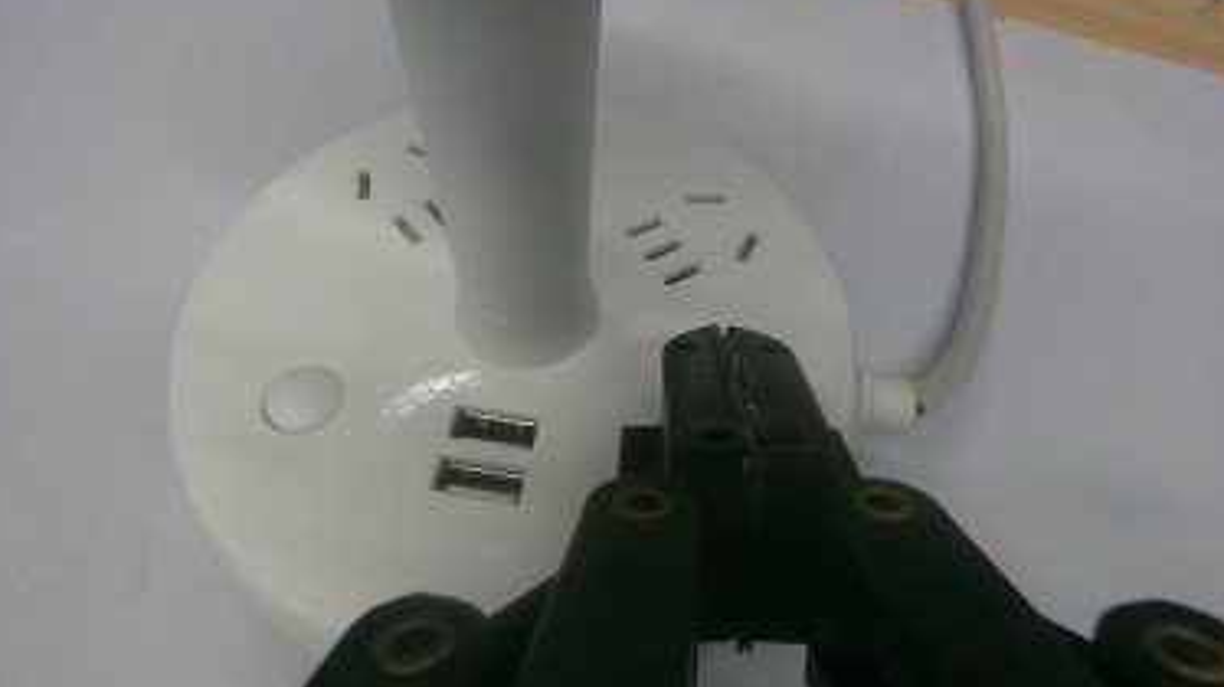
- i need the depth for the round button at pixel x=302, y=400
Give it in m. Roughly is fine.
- 0.11 m.
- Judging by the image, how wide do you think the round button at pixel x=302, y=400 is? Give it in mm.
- 12 mm.
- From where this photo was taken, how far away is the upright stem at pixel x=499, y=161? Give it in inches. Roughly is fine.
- 3 in.
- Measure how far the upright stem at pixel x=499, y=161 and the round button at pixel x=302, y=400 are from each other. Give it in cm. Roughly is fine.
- 6 cm.
